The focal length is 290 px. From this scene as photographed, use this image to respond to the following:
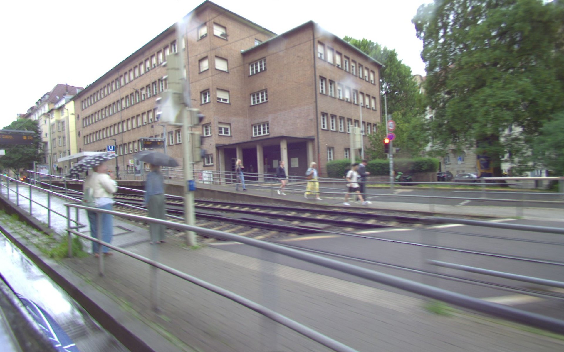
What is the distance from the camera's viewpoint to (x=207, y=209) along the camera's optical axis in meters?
12.5

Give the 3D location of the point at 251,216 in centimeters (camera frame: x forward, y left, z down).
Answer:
(984, 88, 135)

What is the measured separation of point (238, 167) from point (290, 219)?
7.37 metres

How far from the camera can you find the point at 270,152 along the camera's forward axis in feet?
101

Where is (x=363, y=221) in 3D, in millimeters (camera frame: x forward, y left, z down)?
(9027, -2632, 1390)

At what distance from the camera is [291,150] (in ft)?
94.6

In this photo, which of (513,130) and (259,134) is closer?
(513,130)

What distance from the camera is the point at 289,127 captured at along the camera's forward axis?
29072 millimetres

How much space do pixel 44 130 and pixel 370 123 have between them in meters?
82.5

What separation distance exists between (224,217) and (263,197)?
13.4 ft

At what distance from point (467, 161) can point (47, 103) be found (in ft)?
316

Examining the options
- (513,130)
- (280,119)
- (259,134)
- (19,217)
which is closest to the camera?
(19,217)

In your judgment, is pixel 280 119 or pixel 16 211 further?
pixel 280 119

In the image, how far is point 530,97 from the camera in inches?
583

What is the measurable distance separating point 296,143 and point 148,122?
22.4 m

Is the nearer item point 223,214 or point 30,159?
point 223,214

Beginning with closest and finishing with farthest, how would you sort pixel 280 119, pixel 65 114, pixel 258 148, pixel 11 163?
pixel 258 148, pixel 280 119, pixel 65 114, pixel 11 163

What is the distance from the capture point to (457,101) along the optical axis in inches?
674

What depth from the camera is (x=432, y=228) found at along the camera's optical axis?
6.93 meters

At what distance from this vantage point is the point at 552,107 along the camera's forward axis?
49.7ft

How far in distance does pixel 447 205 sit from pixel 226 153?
2326 centimetres

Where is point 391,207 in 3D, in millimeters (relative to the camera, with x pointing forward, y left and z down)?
(10274, -3987, 1106)

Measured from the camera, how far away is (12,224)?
8.88m
